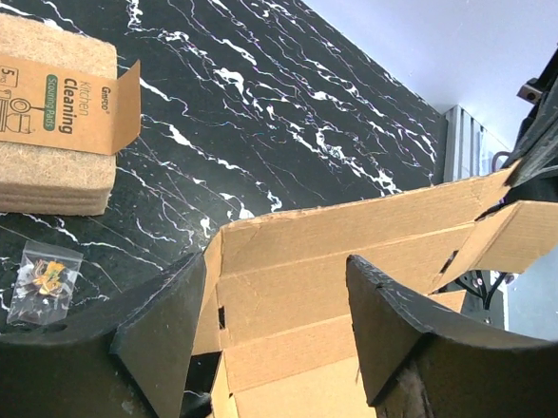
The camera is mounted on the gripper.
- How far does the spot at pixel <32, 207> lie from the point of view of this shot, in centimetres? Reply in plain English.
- The distance between the lens and the spot at pixel <32, 207> is 28.5 cm.
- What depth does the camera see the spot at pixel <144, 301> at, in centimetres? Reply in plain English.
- From where the picture was taken, the spot at pixel <144, 301> is about 9.5 cm away.
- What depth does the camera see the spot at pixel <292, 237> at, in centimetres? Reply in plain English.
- The spot at pixel <292, 237> has a depth from the camera of 19.9 cm.
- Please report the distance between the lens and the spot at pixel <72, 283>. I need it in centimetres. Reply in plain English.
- The distance between the lens and the spot at pixel <72, 283> is 28.4 cm.
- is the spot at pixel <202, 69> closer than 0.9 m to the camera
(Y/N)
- Y.
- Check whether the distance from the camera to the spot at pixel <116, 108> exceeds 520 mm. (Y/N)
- N.
